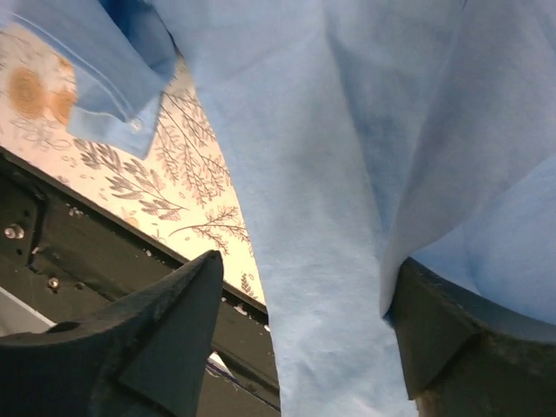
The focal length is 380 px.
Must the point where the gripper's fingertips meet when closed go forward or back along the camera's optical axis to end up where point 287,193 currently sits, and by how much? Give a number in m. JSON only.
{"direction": "forward", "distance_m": 0.104}

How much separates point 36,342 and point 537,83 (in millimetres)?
229

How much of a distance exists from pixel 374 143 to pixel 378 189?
0.028m

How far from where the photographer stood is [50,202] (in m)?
0.332

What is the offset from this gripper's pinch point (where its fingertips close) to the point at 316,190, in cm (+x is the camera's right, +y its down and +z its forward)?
(1.5, -3.2, 9.6)

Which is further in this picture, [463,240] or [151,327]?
[463,240]

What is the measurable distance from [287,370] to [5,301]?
295 millimetres

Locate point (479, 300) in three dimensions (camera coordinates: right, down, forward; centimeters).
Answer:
(5.0, 2.3, 9.0)

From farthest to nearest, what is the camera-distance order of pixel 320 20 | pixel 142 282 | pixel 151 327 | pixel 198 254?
pixel 142 282
pixel 198 254
pixel 320 20
pixel 151 327

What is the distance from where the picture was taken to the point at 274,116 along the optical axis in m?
0.245

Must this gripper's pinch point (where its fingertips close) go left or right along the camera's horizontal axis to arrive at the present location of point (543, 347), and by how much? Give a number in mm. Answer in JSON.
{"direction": "right", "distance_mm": 27}

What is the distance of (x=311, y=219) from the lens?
9.87 inches

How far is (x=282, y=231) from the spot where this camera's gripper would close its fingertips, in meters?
0.111

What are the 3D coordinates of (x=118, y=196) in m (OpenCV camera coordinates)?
(-0.125, -0.009, 0.305)

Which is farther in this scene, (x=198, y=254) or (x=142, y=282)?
(x=142, y=282)

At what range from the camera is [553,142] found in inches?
7.24

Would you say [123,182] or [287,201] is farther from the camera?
[123,182]

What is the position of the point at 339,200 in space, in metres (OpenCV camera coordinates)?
(0.040, -0.005, 0.241)

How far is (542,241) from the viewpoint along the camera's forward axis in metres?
0.196

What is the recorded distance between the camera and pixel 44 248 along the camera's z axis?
346 millimetres

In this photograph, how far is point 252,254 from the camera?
273mm

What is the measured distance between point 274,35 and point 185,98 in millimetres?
76

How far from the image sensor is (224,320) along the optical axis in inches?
11.56

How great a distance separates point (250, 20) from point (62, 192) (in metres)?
0.213

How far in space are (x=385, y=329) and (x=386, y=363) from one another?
2.3 centimetres

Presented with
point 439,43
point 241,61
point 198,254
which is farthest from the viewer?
point 198,254

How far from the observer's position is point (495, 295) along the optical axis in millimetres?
210
